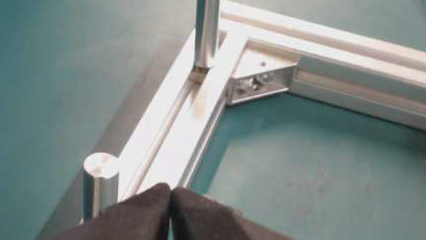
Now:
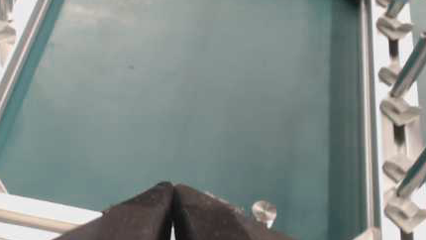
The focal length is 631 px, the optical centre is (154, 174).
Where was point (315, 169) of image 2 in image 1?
out of view
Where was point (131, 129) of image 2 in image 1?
out of view
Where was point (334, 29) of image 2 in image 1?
out of view
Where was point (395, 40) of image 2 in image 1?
out of view
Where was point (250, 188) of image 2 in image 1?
out of view
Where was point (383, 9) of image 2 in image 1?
out of view
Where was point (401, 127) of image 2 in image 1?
out of view
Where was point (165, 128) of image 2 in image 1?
out of view
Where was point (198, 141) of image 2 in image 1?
out of view
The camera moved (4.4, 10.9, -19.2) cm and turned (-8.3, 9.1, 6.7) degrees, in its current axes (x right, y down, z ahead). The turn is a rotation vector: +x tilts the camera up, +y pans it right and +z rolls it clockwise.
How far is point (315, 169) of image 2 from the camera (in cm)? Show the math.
Match in image 1: out of view, so can't triangulate
Estimated depth ≈ 42.6 cm
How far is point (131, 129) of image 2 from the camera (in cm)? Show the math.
Match in image 1: out of view, so can't triangulate
Estimated depth ≈ 43.0 cm
